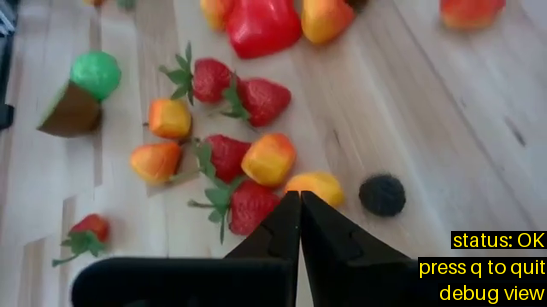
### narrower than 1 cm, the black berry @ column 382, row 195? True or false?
False.

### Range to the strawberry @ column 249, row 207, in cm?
15.0 cm.

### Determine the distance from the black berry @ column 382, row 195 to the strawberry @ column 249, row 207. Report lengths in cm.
6.8 cm.

